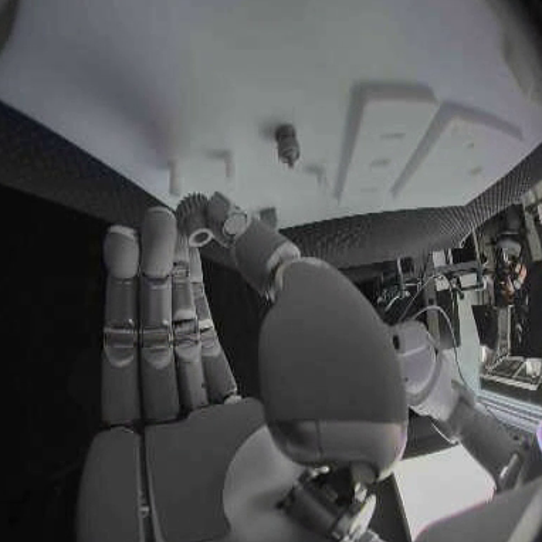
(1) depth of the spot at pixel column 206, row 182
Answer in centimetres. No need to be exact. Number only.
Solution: 15
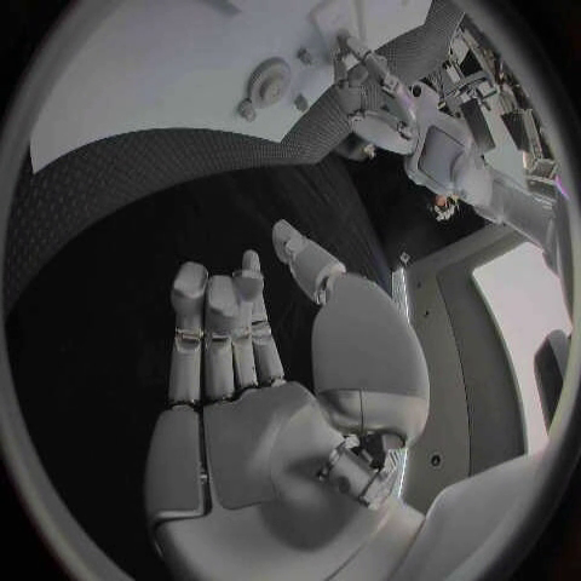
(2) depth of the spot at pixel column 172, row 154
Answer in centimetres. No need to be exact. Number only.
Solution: 15
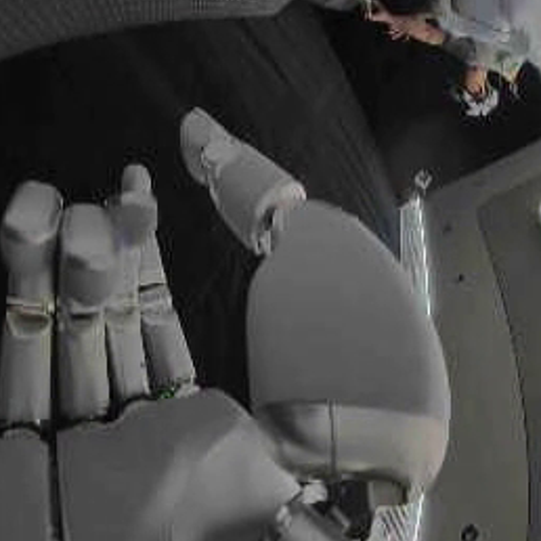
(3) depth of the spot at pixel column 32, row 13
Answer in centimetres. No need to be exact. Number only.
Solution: 12
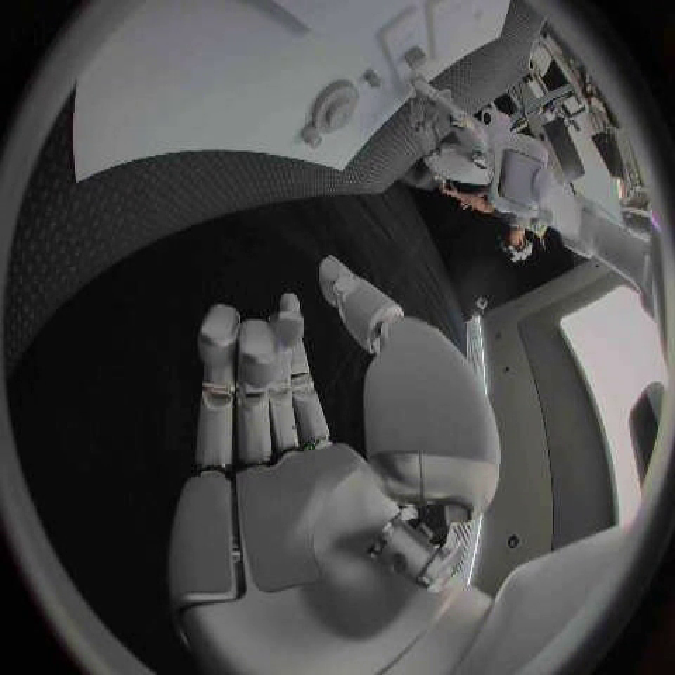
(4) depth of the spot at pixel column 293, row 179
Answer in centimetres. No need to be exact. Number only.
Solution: 27
